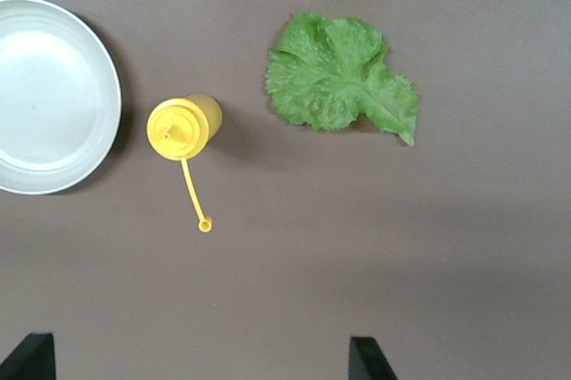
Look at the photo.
<question>Suppose a light puff of air blows the green lettuce leaf slightly toward the camera's right. Do the green lettuce leaf and the yellow squeeze bottle at pixel (182, 127) end up closer together or further apart?</question>
<answer>Further apart.</answer>
<question>Which way do you tap the green lettuce leaf, left or right in this view, to open the gap between it and the yellow squeeze bottle at pixel (182, 127)?</question>
<answer>Right.</answer>
